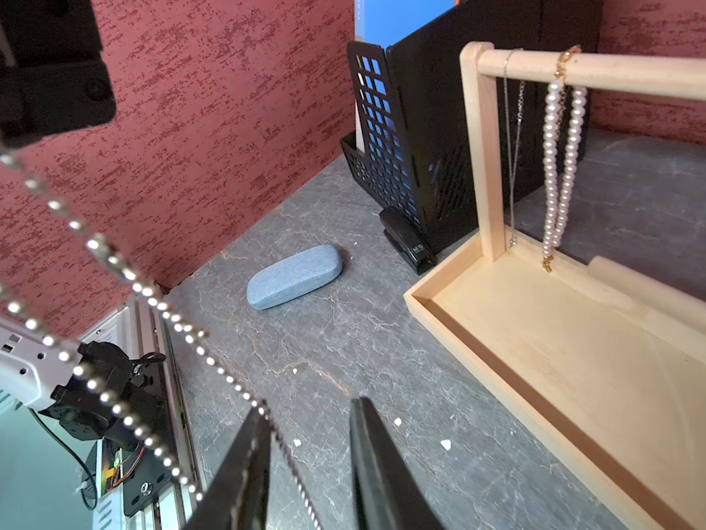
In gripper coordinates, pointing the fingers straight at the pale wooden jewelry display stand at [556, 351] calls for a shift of 24.3 cm to the right and 15.5 cm down.
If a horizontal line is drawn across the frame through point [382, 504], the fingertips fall above it.
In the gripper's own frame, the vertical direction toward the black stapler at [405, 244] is down.
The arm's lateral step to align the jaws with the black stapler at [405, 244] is 12.9 cm to the right.
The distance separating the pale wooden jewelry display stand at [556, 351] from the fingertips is 34.0 cm.
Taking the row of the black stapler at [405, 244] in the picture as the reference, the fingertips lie below it.
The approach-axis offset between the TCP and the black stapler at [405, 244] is 33.1 cm.
